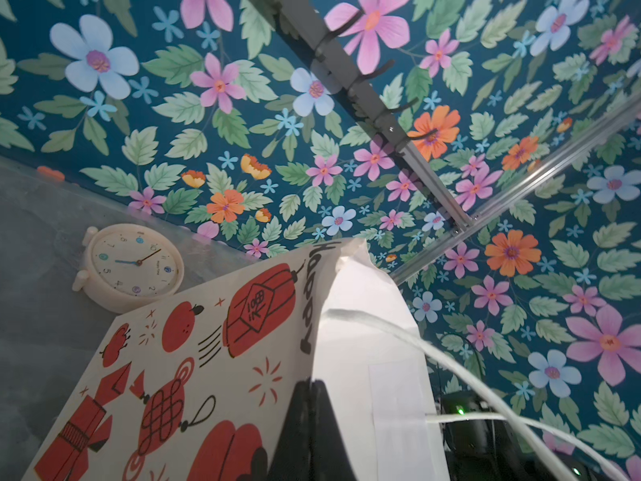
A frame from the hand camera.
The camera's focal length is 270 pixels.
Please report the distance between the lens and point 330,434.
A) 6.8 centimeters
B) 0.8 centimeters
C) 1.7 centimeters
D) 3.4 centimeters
A

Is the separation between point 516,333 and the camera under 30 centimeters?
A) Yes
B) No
B

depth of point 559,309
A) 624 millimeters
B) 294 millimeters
A

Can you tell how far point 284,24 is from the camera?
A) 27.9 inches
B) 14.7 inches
B

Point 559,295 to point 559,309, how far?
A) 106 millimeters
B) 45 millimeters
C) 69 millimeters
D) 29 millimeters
D

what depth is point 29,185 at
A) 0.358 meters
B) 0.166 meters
A

